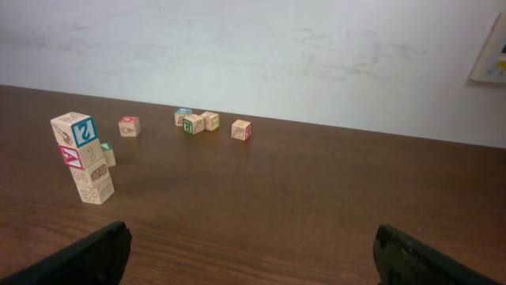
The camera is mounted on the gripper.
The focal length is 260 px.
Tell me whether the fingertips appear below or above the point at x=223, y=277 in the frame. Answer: Above
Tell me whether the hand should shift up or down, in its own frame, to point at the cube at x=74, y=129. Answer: Down
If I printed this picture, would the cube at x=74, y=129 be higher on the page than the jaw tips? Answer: Yes
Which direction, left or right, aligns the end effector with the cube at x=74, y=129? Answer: Left
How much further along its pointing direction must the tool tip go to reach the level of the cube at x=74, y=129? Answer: Roughly 7.5 in
